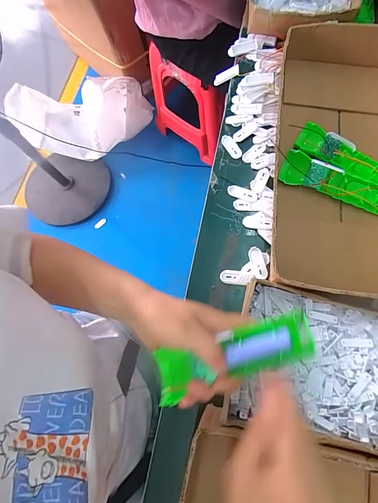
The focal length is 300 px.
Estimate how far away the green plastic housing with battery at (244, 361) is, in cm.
30.0
